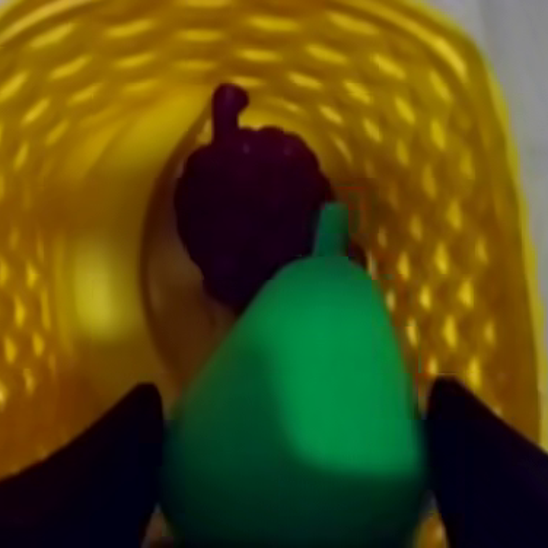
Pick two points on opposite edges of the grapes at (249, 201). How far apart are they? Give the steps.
Physical span ~ 6.9 cm
Edge pixels: (211, 296), (279, 129)
Span in pixels = sqrt((279 - 211)**2 + (296 - 129)**2) = 180 px
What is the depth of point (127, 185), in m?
0.211
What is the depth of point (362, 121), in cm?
22.7
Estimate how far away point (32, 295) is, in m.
0.182
